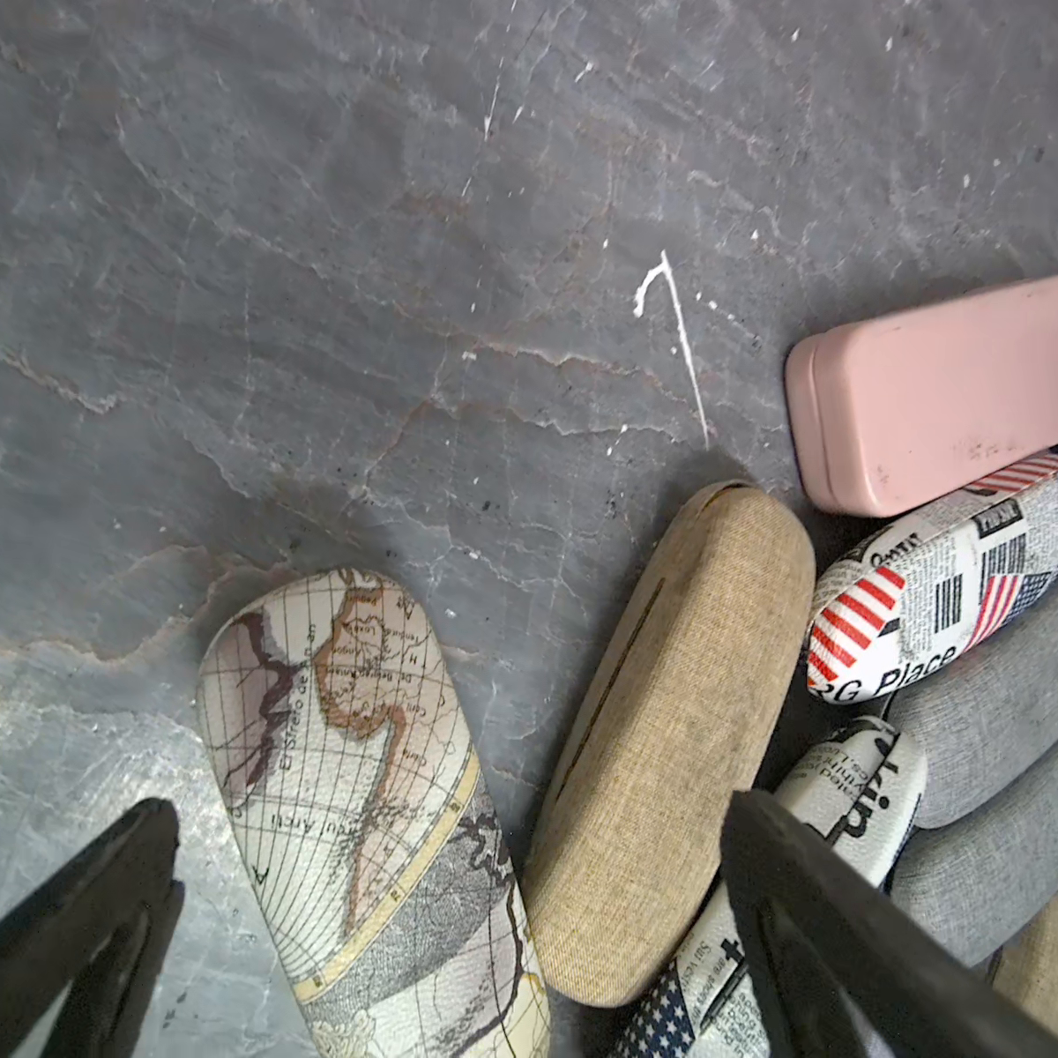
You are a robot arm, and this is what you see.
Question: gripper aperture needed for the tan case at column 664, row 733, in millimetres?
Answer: 57mm.

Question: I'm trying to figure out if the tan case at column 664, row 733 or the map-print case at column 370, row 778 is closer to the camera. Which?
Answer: The map-print case.

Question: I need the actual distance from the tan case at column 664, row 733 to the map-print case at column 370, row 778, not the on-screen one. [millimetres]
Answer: 92mm.

